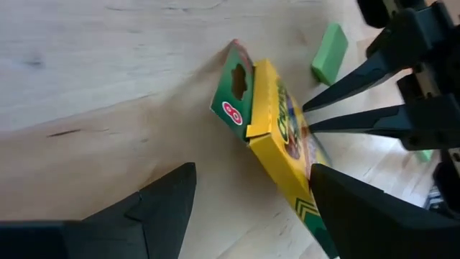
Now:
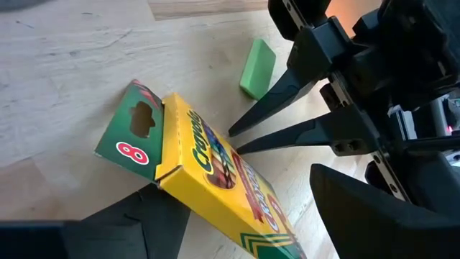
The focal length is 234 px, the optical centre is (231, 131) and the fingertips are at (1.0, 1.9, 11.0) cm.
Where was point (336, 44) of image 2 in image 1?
[436, 31]
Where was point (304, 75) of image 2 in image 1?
[394, 60]
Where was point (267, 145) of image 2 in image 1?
[343, 125]
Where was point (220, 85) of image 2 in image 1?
[292, 64]
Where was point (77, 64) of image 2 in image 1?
[188, 21]
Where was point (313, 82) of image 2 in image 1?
[399, 69]
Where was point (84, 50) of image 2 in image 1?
[194, 8]
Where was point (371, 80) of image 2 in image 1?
out of view
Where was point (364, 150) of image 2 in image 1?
[448, 144]
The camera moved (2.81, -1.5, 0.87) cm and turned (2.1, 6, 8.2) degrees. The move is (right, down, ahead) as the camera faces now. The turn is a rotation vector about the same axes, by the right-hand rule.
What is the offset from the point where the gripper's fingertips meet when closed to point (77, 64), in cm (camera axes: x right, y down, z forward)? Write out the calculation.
In image 1: (188, 21)
Lens distortion: small
With the camera's turn undone = (188, 21) rotated by (-2.1, -6, -8.2) degrees = (148, 37)
Shift in x = 148 - 77 = 71 px
Pixels from centre = 148 - 231 = -83 px
Depth = (focal length * move right - pixels from centre * move ahead) / shift = (234 * 2.81 - (-83) * 0.87) / 71 = (657.54 - (-72.21)) / 71 = 729.75 / 71 = 10.3 cm
Right of the camera = (x - centre x) * depth / focal length = (77 - 231) * 10.3 / 234 = -6.8 cm
Down from the camera = (y - centre y) * depth / focal length = (64 - 131) * 10.3 / 234 = -2.9 cm
Offset = (right, down, depth) - fingertips = (-6.8, -2.9, 10.3) - (1.0, 1.9, 11.0) = (-7.8, -4.8, -0.7) cm
Between the fingers? no
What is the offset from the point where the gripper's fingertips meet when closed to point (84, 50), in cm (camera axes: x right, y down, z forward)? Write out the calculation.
In image 1: (194, 8)
Lens distortion: small
With the camera's turn undone = (194, 8) rotated by (-2.1, -6, -8.2) degrees = (152, 24)
Shift in x = 152 - 84 = 68 px
Pixels from centre = 152 - 231 = -79 px
Depth = (focal length * move right - pixels from centre * move ahead) / shift = (234 * 2.81 - (-79) * 0.87) / 68 = (657.54 - (-68.73)) / 68 = 726.27 / 68 = 10.7 cm
Right of the camera ~ -6.9 cm
Down from the camera ~ -3.8 cm
Offset = (right, down, depth) - fingertips = (-6.9, -3.8, 10.7) - (1.0, 1.9, 11.0) = (-7.9, -5.7, -0.3) cm
Between the fingers? no
